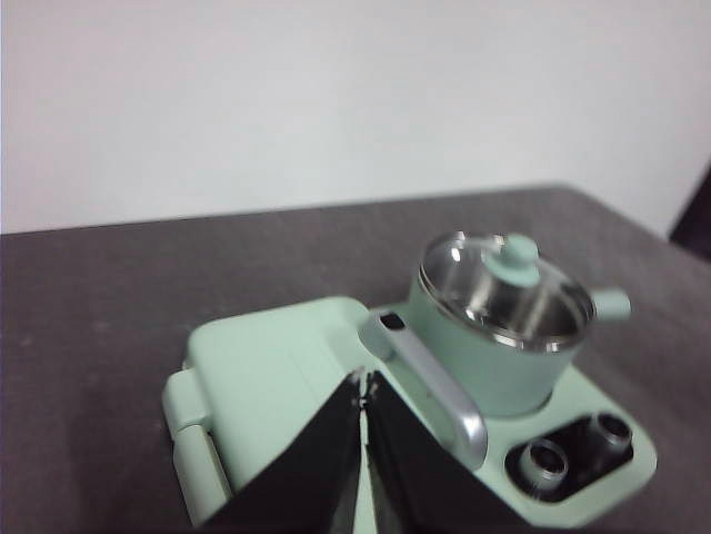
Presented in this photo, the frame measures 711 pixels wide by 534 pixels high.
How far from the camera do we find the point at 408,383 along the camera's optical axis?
398 mm

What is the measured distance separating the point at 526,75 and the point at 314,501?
36.83 inches

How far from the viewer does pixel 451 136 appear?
0.879 metres

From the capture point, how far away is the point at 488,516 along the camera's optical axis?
0.222 ft

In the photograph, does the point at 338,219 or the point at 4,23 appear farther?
the point at 338,219

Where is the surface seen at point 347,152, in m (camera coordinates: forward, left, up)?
(0.792, 0.026, 0.180)

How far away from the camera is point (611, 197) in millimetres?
1261

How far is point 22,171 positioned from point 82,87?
0.121m

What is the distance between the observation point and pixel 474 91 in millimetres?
848

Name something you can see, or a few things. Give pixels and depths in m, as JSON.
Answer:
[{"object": "steamer", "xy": [489, 357], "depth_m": 0.396}]

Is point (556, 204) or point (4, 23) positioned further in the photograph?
point (556, 204)

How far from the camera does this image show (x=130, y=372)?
47.4cm

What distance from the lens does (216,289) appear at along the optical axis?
23.38 inches

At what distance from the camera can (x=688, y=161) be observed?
1356mm

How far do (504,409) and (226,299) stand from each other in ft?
1.081

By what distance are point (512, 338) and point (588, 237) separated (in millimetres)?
601

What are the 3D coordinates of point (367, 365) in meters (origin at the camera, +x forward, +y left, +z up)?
(0.417, -0.003, -0.081)

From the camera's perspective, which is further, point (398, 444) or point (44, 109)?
point (44, 109)
